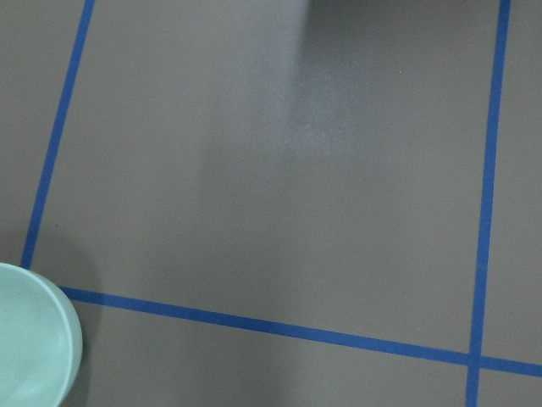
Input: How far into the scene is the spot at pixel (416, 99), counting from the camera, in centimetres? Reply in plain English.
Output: Looking through the camera, the spot at pixel (416, 99) is about 36.8 centimetres away.
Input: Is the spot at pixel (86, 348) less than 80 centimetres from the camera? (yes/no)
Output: Yes.
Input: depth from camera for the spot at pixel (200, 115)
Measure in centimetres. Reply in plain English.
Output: From where the picture was taken, the spot at pixel (200, 115) is about 37.1 centimetres away.
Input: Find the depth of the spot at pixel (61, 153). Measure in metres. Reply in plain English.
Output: Along the camera's viewing axis, the spot at pixel (61, 153) is 0.369 metres out.
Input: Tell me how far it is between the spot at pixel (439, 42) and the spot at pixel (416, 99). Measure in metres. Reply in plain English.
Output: The direct distance between the spot at pixel (439, 42) and the spot at pixel (416, 99) works out to 0.062 metres.
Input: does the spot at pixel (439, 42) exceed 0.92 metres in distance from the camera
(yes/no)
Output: No.
